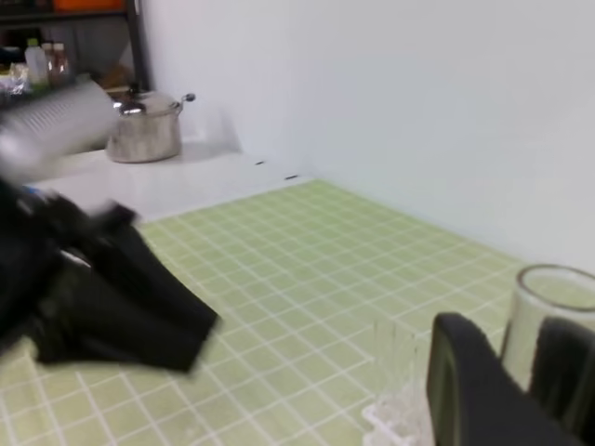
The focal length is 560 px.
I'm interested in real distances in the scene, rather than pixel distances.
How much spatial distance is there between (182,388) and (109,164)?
979 mm

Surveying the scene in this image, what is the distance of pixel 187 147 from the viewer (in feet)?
5.172

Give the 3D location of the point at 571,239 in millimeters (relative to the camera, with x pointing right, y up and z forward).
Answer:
(388, 0, 780)

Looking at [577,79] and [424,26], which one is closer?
[577,79]

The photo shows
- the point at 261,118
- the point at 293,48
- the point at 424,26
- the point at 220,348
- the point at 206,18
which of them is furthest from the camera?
the point at 206,18

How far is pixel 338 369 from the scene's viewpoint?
0.617 meters

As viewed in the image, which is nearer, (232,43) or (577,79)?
(577,79)

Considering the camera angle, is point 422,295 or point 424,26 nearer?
point 422,295

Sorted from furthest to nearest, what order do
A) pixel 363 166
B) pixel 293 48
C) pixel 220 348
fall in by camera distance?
1. pixel 293 48
2. pixel 363 166
3. pixel 220 348

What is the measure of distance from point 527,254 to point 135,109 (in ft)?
3.276

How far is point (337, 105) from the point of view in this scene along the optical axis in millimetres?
1125

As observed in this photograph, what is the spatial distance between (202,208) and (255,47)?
452 mm

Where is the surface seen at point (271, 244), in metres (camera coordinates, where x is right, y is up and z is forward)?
(-0.027, -0.009, 0.924)

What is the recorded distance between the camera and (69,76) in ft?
6.444

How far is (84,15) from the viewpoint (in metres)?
1.819

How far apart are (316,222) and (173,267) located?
0.915 feet

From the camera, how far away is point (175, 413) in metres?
0.559

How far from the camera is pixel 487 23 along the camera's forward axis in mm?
796

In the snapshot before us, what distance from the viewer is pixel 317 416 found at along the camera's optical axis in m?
0.548

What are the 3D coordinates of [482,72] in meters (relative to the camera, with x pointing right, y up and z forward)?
(0.282, 0.242, 0.826)

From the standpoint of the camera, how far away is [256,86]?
1.360 m

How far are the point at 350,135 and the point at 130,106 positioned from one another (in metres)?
0.616

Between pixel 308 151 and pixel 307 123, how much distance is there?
64 mm
